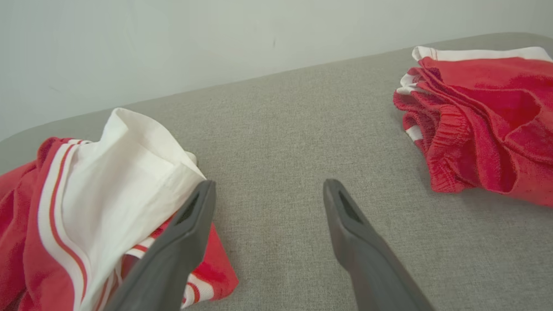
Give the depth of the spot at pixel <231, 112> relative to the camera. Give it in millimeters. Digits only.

354

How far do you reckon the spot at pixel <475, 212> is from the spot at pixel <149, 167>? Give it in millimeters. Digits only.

237

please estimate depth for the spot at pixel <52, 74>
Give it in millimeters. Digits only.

631

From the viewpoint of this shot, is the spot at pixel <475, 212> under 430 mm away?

yep

